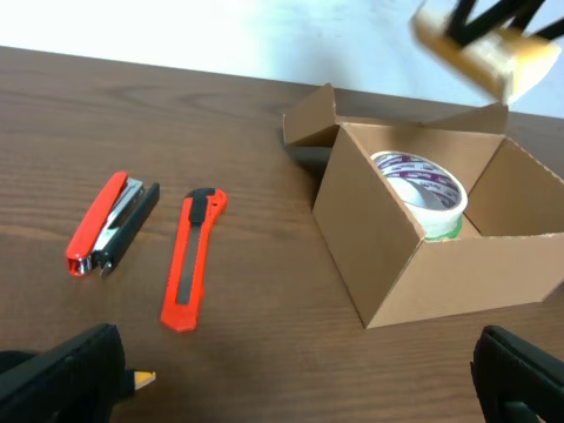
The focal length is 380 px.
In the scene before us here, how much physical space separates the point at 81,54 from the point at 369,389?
0.547m

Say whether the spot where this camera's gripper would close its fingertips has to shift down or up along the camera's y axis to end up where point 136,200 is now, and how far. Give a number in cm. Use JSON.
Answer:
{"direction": "up", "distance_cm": 4.3}

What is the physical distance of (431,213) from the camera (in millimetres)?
290

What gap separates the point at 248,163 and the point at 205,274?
16.0cm

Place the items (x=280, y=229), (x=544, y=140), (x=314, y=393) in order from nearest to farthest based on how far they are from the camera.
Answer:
(x=314, y=393), (x=280, y=229), (x=544, y=140)

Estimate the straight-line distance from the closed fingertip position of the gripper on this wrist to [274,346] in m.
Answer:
0.174

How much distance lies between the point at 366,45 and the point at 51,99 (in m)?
0.444

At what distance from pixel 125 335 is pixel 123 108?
29.7cm

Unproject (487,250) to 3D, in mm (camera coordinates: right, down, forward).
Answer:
(139, 27, 252)

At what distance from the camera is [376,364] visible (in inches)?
10.36

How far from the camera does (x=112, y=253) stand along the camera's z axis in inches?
10.71

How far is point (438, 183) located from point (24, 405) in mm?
332

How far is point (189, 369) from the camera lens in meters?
0.236

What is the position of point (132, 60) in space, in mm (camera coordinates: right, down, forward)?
(-212, -214, 547)

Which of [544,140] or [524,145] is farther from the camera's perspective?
[544,140]

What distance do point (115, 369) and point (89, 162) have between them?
0.314m

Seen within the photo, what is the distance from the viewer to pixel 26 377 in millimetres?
67

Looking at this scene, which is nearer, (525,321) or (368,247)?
(368,247)

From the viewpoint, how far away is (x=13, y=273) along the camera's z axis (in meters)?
0.261

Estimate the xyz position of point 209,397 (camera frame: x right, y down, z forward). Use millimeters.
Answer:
(-43, 110, 226)

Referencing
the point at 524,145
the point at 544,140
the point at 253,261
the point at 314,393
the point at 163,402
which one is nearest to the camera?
the point at 163,402

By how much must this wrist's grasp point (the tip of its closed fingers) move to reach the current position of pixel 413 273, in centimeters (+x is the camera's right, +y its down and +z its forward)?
(8.4, 0.7, 15.4)

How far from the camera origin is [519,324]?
31.9cm

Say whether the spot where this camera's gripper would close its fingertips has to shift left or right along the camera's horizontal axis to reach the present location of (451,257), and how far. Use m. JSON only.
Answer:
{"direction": "right", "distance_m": 0.112}

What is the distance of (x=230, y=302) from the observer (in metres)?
0.278

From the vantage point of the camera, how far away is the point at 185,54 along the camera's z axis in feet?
1.820

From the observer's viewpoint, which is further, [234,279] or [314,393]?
[234,279]
